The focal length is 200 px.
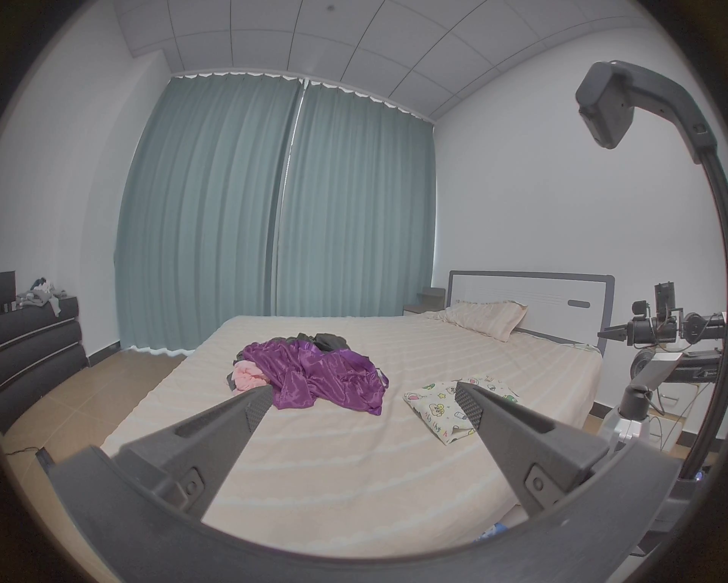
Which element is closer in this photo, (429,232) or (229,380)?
(229,380)

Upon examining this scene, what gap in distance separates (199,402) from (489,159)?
246.6 cm

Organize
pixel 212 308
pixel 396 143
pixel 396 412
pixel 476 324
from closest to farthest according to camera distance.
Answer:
pixel 396 412, pixel 476 324, pixel 212 308, pixel 396 143

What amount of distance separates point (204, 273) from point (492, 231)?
8.221ft

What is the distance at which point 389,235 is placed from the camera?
2.000 m

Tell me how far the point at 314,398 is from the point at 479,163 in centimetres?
228.3

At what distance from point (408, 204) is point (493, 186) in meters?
0.911

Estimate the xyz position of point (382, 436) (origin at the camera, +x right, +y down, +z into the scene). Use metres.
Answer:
(0.043, 0.313, 0.366)

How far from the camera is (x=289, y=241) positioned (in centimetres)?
162.8

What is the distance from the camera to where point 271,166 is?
4.849ft

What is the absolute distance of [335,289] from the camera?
1.830m

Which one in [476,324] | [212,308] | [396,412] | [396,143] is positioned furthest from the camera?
[396,143]

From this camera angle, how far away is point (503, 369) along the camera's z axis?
0.672m

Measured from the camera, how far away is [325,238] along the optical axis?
1749 mm

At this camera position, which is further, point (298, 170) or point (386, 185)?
point (386, 185)

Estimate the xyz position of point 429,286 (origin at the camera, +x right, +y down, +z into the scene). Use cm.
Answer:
(80.5, -5.7, 229.6)

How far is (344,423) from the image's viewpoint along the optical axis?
0.406m

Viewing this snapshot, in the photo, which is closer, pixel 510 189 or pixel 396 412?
pixel 396 412

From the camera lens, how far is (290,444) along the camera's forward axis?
320 mm

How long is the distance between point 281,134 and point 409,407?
2.223 m

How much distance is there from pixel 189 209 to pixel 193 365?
4.839ft

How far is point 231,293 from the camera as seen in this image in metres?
1.478

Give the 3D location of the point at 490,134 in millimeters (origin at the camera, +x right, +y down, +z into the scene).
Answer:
(1232, -1518, 1369)
